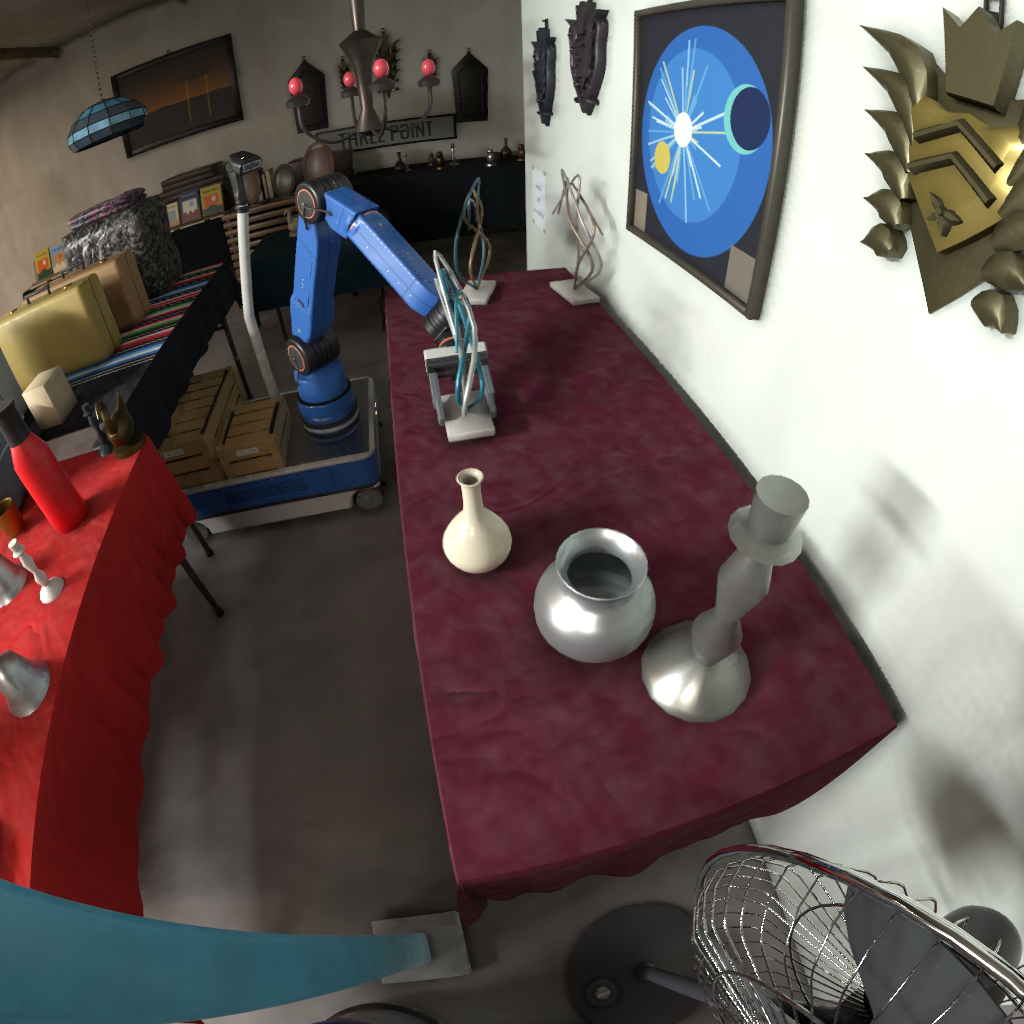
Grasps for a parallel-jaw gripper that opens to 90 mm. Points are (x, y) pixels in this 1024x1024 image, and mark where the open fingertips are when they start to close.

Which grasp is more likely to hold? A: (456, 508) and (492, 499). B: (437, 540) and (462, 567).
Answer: A

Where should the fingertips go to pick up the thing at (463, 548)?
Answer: [[453, 512], [495, 490]]

